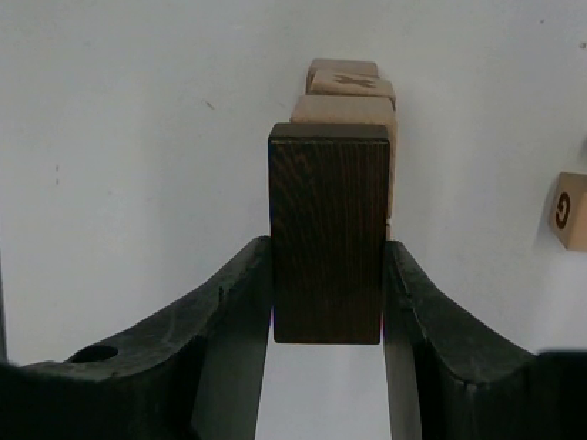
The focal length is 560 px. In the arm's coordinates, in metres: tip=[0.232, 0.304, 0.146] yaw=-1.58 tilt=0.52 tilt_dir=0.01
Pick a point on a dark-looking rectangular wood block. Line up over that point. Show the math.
Dark-looking rectangular wood block: at (328, 170)
Where the gripper would land: (327, 251)
Gap right in the image ≈ 0.001 m
Gap up in the image ≈ 0.023 m
Image right, in the arm's axes = (cos(yaw), sin(yaw)) = (cos(-1.58), sin(-1.58)) = (-0.009, -1.000)
Image up, in the arm's axes = (-sin(yaw), cos(yaw)) = (1.000, -0.009)
Move = gap right × image right + gap up × image up = 0.001 × (-0.009, -1.000) + 0.023 × (1.000, -0.009) = (0.023, -0.001) m
Target = tip + move = (0.232, 0.304) + (0.023, -0.001) = (0.255, 0.303) m
Distance to move = √(0.023² + (-0.001)²) = 0.023 m
Already lined up (within 0.02 m)? 0.023 ≥ 0.02, so no
